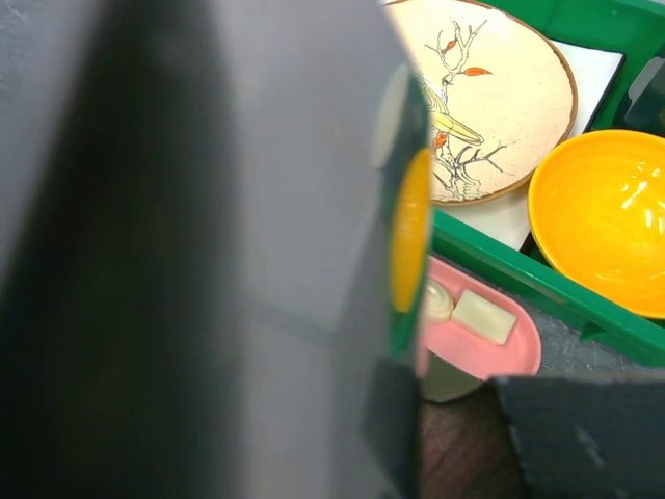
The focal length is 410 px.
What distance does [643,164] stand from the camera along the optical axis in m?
0.262

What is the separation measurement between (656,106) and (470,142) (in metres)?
0.116

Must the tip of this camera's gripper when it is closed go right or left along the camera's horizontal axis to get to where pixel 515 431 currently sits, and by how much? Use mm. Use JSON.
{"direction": "right", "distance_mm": 16}

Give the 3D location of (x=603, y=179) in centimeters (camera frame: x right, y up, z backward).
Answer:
(18.1, 4.7, -26.7)

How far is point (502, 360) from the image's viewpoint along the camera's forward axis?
0.855 ft

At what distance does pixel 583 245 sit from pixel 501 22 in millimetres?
202

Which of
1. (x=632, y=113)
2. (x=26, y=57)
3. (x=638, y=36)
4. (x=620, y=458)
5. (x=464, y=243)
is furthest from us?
(x=26, y=57)

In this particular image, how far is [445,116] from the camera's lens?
0.315m

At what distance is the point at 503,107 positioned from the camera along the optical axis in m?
0.313

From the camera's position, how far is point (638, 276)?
248 mm

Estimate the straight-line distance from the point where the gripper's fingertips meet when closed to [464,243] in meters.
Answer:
0.120

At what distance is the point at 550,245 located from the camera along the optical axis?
244mm

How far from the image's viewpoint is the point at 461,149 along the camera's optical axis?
0.993 feet

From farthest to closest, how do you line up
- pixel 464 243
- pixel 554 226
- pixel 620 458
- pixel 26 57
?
pixel 26 57 > pixel 554 226 > pixel 464 243 > pixel 620 458

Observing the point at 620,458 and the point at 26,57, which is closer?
the point at 620,458

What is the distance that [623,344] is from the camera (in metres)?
0.241

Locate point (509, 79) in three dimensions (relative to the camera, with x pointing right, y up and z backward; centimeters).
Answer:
(14.3, 13.6, -32.1)

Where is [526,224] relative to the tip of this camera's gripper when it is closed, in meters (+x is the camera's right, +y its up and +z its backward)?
(0.136, 0.039, -0.127)

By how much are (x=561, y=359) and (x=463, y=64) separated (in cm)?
23.8

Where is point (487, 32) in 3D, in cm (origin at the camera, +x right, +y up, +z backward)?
(13.2, 18.2, -33.7)

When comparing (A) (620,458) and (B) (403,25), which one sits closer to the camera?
(A) (620,458)

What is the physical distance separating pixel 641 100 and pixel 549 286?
0.159 metres

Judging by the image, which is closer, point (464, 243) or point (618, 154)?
point (464, 243)

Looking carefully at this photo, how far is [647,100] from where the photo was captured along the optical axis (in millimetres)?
266

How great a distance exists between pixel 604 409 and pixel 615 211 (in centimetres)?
28.8

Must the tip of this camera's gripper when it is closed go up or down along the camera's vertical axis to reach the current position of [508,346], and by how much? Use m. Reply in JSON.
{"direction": "down", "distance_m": 0.042}

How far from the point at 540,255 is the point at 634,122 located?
4.76 inches
